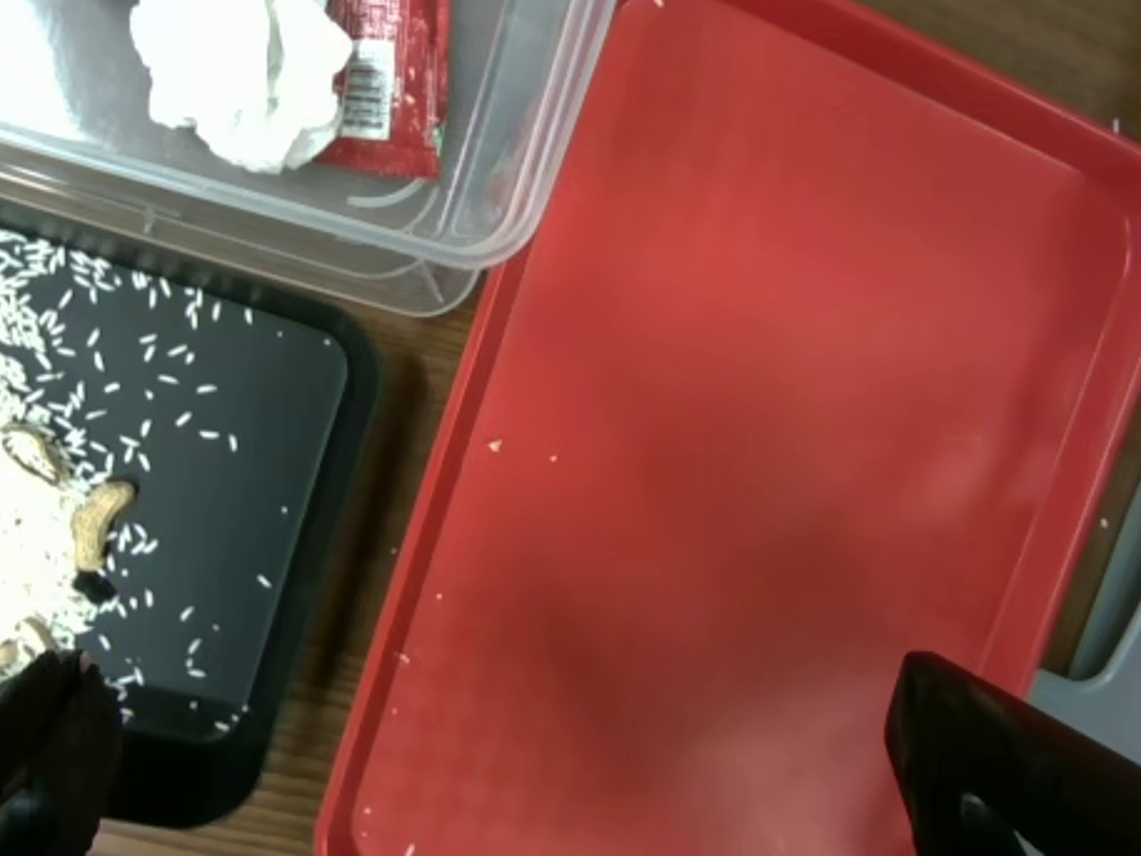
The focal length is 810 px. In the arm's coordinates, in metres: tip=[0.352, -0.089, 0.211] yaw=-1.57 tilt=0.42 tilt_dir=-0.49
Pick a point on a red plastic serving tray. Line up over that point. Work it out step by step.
Red plastic serving tray: at (820, 320)
Going straight down, the gripper lands at: (380, 447)
Error right in the image ~ 0.185 m
Error up in the image ~ 0.051 m
Image right, in the arm's axes = (cos(yaw), sin(yaw)) = (cos(-1.57), sin(-1.57)) = (0.001, -1.000)
Image up, in the arm's axes = (-sin(yaw), cos(yaw)) = (1.000, 0.001)
Move = error right * image right + error up * image up = 0.185 * (0.001, -1.000) + 0.051 * (1.000, 0.001) = (0.051, -0.185) m
Target = tip + move = (0.352, -0.089) + (0.051, -0.185) = (0.403, -0.274) m
Length of the move = sqrt(0.051**2 + (-0.185)**2) = 0.192 m
Lined up already (within 0.02 m)? 0.192 >= 0.02, so no
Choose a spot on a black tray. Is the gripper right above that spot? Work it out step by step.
Black tray: at (238, 510)
Going straight down, the gripper lands at: (380, 447)
Error right in the image ~ -0.053 m
Error up in the image ~ -0.023 m
Image right, in the arm's axes = (cos(yaw), sin(yaw)) = (cos(-1.57), sin(-1.57)) = (0.001, -1.000)
Image up, in the arm's axes = (-sin(yaw), cos(yaw)) = (1.000, 0.001)
Move = error right * image right + error up * image up = -0.053 * (0.001, -1.000) + (-0.023) * (1.000, 0.001) = (-0.023, 0.053) m
Target = tip + move = (0.352, -0.089) + (-0.023, 0.053) = (0.329, -0.036) m
Length of the move = sqrt((-0.023)**2 + 0.053**2) = 0.058 m
Lined up (within 0.02 m)? 0.058 >= 0.02, so no
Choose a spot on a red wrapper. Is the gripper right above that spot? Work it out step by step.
Red wrapper: at (388, 3)
Going straight down, the gripper lands at: (380, 447)
Error right in the image ~ 0.001 m
Error up in the image ~ 0.155 m
Image right, in the arm's axes = (cos(yaw), sin(yaw)) = (cos(-1.57), sin(-1.57)) = (0.001, -1.000)
Image up, in the arm's axes = (-sin(yaw), cos(yaw)) = (1.000, 0.001)
Move = error right * image right + error up * image up = 0.001 * (0.001, -1.000) + 0.155 * (1.000, 0.001) = (0.155, -0.001) m
Target = tip + move = (0.352, -0.089) + (0.155, -0.001) = (0.507, -0.090) m
Length of the move = sqrt(0.155**2 + (-0.001)**2) = 0.155 m
Lined up (within 0.02 m)? 0.155 >= 0.02, so no
